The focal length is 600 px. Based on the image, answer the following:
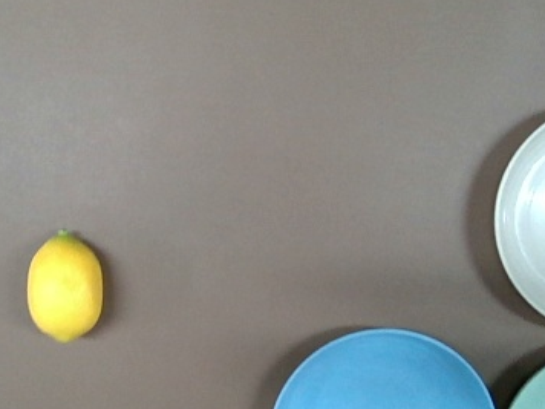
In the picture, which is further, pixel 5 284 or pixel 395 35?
pixel 395 35

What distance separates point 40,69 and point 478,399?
47.7 centimetres

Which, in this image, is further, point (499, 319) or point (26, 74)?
point (499, 319)

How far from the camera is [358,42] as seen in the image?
0.536 m

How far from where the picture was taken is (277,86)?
529mm

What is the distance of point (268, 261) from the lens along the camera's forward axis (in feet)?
1.735

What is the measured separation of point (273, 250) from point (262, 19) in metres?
0.202

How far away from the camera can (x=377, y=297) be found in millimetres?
538

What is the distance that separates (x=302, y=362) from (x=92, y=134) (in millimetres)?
276

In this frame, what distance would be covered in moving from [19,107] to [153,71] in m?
0.124

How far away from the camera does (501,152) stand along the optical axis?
0.549 metres

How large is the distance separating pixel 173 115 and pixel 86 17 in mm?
115

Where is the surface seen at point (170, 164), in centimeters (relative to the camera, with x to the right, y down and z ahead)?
(-9.1, -3.5, 52.0)

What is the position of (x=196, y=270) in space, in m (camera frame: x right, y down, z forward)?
(-0.068, 0.059, 0.523)

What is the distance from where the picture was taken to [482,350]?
1.796 ft

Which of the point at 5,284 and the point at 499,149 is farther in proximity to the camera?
the point at 499,149

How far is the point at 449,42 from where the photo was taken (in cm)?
54.4

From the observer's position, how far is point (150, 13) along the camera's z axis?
0.518 m

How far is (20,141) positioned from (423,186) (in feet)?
1.173

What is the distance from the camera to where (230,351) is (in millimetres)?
526

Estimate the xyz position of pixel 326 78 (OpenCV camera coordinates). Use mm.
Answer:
(45, -109, 534)
